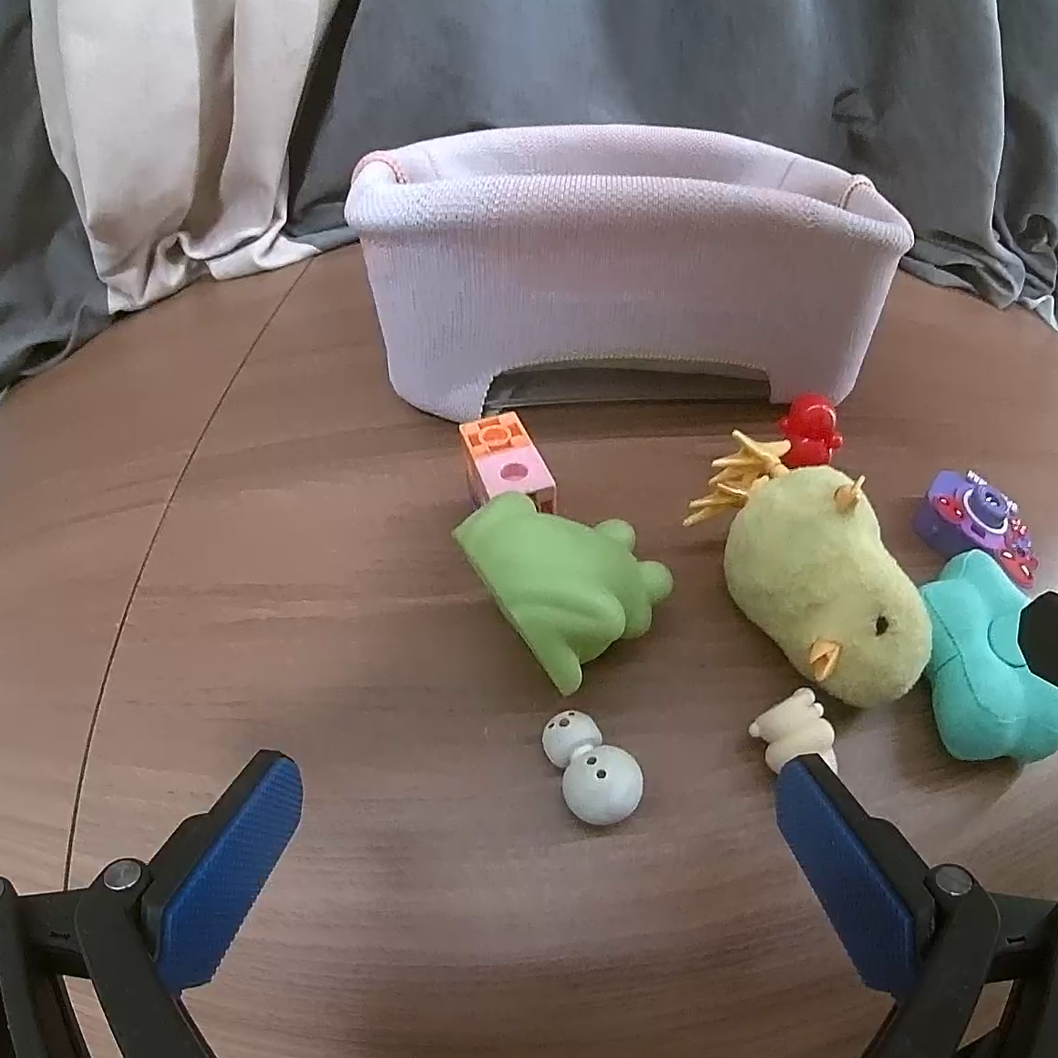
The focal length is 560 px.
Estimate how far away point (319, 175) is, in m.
0.37
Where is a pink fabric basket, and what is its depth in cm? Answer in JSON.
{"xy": [512, 250], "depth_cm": 16.6}
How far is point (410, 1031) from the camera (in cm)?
10.8
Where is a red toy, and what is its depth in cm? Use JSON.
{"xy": [810, 426], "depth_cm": 19.9}
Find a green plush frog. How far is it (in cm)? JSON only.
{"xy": [568, 582], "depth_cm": 12.9}
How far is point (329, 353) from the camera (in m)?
0.30
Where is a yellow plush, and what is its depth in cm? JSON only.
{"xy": [810, 570], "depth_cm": 13.8}
